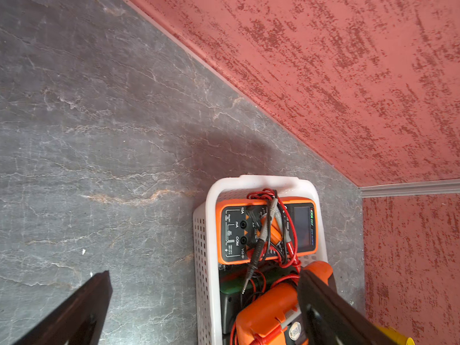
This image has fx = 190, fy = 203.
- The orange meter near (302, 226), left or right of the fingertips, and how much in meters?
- right: 0.151 m
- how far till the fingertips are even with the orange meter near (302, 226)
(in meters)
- approx. 0.163 m
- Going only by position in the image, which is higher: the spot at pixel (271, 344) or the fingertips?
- the fingertips
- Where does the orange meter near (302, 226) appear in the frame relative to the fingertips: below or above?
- above
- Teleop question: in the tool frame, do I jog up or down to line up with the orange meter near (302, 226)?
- down
